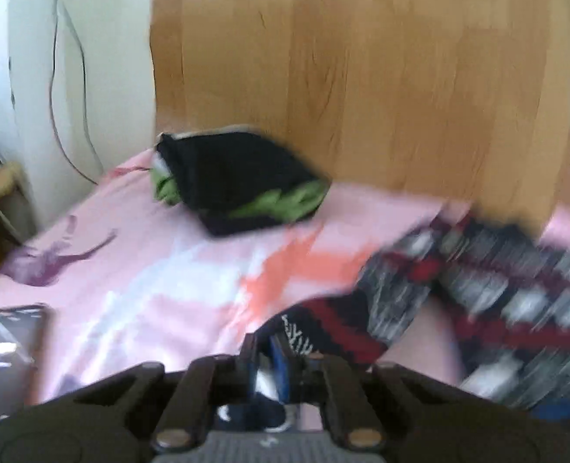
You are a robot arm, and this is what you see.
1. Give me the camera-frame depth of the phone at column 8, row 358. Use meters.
Roughly 0.169 m
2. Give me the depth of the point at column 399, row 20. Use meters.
Roughly 0.398 m
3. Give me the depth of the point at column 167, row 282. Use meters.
Roughly 0.278 m
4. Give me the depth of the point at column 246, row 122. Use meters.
Roughly 0.514 m
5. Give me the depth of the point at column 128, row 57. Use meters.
Roughly 0.545 m
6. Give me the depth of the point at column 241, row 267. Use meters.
Roughly 0.310 m
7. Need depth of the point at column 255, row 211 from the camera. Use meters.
Roughly 0.368 m
